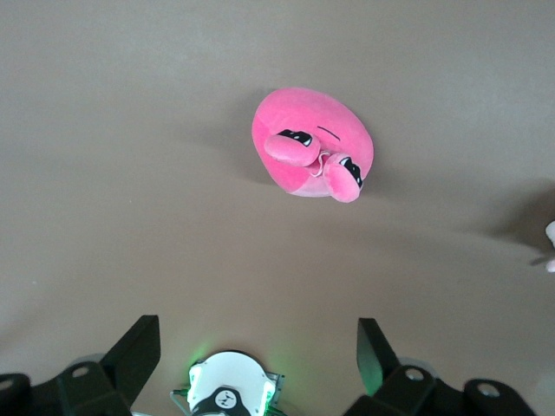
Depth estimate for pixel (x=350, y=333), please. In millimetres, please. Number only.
663
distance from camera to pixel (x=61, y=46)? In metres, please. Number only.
0.539
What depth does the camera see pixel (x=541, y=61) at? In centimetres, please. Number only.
49.9
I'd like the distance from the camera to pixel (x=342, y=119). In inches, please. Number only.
17.3
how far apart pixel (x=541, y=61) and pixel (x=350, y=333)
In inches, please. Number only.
21.8
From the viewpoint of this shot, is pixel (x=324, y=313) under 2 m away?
Yes
